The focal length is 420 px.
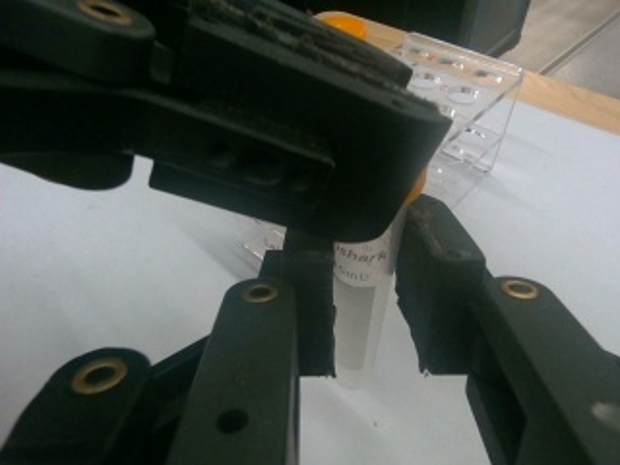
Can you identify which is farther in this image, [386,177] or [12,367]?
[12,367]

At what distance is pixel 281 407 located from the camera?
0.050 metres

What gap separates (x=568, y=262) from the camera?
0.226 meters

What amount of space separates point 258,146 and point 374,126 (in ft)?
0.057

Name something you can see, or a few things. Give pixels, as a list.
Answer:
- clear tube (361, 299)

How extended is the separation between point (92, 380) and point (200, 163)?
33 millimetres

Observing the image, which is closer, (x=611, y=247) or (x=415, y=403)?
(x=415, y=403)

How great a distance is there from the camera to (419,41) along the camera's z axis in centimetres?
26.0

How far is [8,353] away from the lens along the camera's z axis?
207 millimetres

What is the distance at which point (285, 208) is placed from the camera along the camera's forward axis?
0.232ft

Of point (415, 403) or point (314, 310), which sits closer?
point (314, 310)

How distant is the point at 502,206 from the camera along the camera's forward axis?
0.258 meters

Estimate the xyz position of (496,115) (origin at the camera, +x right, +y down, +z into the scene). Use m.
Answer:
(0.118, -0.074, 0.258)

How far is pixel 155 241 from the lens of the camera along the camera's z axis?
0.828 ft

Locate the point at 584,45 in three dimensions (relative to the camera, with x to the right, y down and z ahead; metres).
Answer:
(1.332, -0.909, 1.953)

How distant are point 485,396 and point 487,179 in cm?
22.8

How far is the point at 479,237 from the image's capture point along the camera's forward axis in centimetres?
24.1

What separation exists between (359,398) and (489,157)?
6.98 inches
